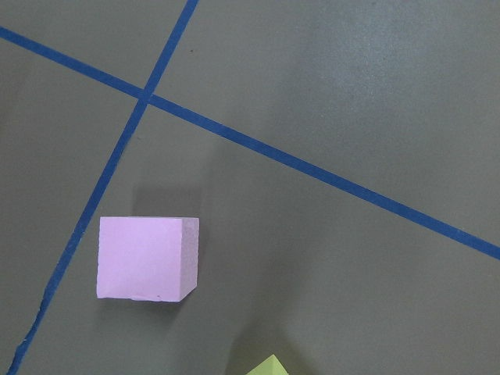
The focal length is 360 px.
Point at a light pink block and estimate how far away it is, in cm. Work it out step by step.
Position in the image: (148, 254)
Endpoints: (146, 300), (149, 217)
Span in pixels = √((149 - 146)² + (300 - 217)²) = 83 px
Real span ≈ 6.0 cm
Distance = focal length × real span / span in pixels = 360 × 6.0 / 83 = 26.0 cm
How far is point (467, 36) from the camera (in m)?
0.325
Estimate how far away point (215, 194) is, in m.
0.327
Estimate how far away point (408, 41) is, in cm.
32.8
